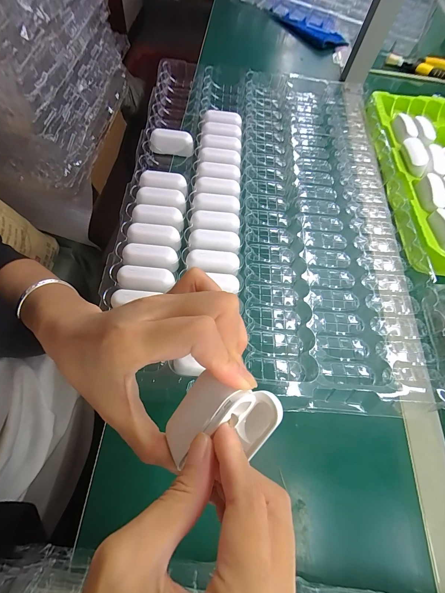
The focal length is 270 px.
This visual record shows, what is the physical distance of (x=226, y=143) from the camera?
0.420 m

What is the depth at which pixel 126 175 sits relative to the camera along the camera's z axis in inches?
58.69

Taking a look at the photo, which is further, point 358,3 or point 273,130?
point 358,3

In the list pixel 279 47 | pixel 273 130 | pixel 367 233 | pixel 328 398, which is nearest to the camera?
pixel 328 398

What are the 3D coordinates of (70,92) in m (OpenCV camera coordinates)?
(-0.403, -0.532, 0.732)

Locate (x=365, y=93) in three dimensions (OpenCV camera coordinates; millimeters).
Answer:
(271, -383, 547)

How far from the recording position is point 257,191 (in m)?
0.404

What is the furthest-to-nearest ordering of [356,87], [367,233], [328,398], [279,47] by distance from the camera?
[279,47], [356,87], [367,233], [328,398]

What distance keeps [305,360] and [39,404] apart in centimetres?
29.9

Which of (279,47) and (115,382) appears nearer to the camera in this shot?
(115,382)

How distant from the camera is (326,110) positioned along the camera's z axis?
0.526 m

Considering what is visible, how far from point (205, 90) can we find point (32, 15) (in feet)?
1.363

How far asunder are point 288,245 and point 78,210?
84.0 cm

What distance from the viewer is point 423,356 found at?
30.5 cm

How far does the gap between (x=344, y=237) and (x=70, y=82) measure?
811 mm

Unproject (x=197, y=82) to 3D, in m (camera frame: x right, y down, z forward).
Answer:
(-0.047, -0.392, 0.522)

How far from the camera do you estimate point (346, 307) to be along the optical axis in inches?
13.06

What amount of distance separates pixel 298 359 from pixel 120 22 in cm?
265.5

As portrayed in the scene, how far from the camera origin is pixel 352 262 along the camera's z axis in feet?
1.204

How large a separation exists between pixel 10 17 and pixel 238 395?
79.8 centimetres

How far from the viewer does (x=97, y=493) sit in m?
0.222

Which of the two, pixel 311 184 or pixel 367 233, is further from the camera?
pixel 311 184

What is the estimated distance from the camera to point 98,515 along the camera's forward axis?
21.5 cm
